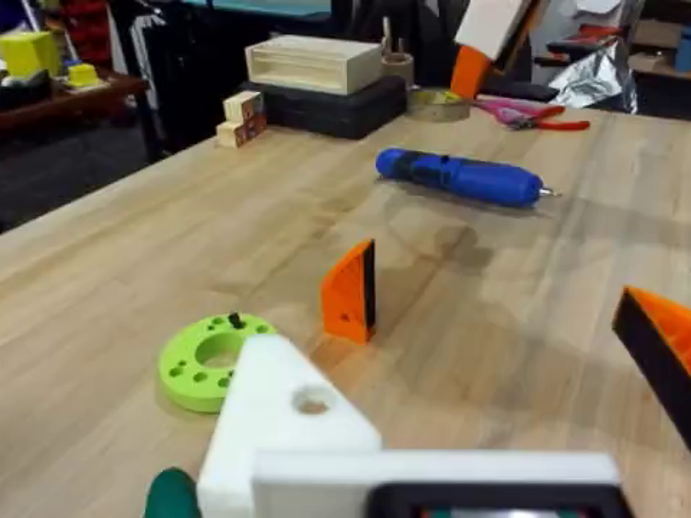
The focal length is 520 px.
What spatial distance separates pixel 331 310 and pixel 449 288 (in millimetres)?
122

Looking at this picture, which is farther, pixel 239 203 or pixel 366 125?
pixel 366 125

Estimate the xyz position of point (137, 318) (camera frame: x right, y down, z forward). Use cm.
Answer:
(-17.7, 5.1, 45.9)

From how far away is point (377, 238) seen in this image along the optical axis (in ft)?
1.81

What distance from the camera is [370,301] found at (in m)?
0.41

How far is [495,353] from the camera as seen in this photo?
1.315 ft

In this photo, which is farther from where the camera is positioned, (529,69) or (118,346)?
(529,69)

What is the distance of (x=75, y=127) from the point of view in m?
3.20

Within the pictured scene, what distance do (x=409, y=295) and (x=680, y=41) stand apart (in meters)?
1.70

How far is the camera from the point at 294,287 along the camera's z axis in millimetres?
487

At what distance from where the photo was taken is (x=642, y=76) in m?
1.70

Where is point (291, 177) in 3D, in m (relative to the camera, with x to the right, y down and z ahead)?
(-0.070, -0.106, 0.691)

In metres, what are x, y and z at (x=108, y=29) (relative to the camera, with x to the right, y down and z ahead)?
(-1.437, -1.398, 3.303)

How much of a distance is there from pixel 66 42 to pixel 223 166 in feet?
3.80

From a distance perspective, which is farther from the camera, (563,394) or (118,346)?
(118,346)

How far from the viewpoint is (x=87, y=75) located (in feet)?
4.92

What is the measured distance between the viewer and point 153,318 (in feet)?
1.50

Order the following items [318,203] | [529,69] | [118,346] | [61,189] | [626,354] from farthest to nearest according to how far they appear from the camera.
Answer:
[61,189], [529,69], [318,203], [118,346], [626,354]

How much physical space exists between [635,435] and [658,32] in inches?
74.41

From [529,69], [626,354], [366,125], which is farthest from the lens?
[529,69]

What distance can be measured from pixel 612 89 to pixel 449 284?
127.2 centimetres

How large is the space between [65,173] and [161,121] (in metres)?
0.63

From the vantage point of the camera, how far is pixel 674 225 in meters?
0.55
